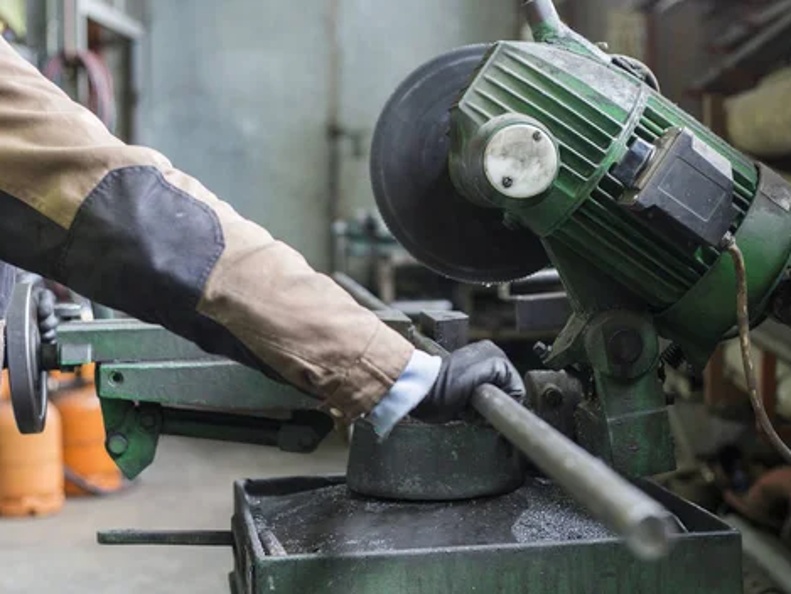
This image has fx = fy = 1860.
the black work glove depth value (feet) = 6.2
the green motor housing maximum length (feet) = 1.3
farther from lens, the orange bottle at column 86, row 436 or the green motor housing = orange bottle
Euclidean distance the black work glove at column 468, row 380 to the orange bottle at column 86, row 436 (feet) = 10.7
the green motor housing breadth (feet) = 0.8
